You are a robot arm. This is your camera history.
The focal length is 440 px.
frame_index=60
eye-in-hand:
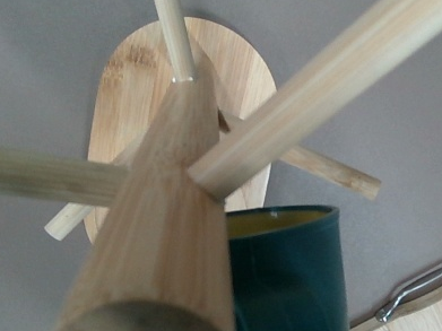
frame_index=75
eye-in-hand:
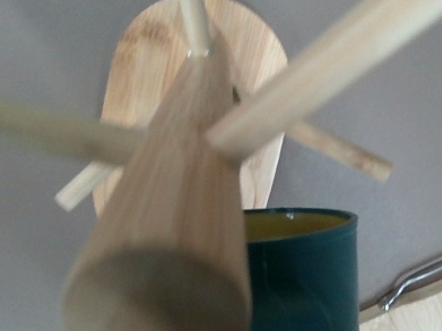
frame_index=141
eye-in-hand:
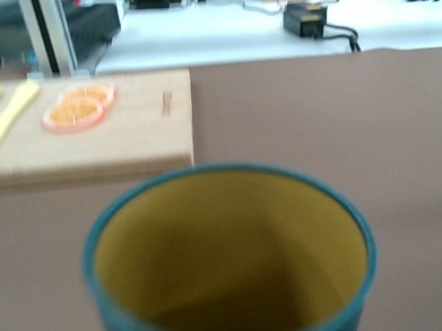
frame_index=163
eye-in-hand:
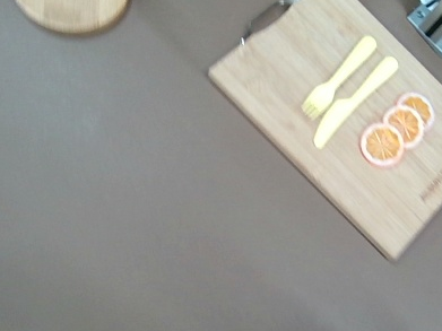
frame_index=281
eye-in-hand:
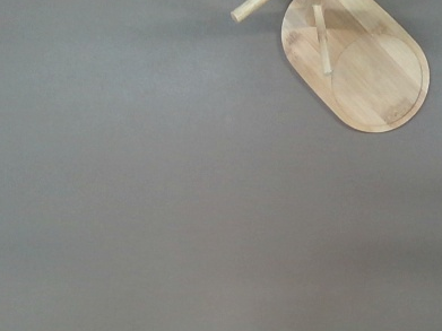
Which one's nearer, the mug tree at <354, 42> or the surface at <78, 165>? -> the mug tree at <354, 42>
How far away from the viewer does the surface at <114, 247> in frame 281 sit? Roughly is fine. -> around 67 cm
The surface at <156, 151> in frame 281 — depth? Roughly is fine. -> around 65 cm
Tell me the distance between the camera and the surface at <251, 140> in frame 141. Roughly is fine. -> around 41 cm
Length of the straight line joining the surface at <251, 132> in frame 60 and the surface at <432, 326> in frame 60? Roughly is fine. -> around 41 cm
